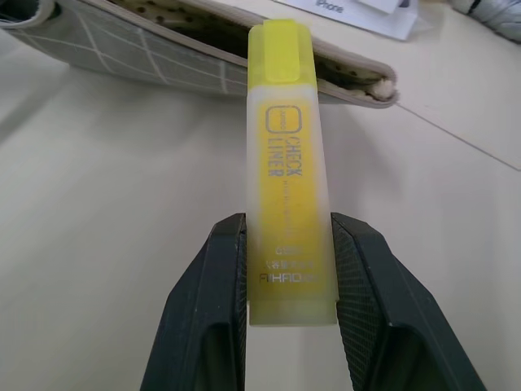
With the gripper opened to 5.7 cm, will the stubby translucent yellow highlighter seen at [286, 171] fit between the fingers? Yes
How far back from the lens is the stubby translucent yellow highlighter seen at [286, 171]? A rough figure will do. Close to 10 cm.
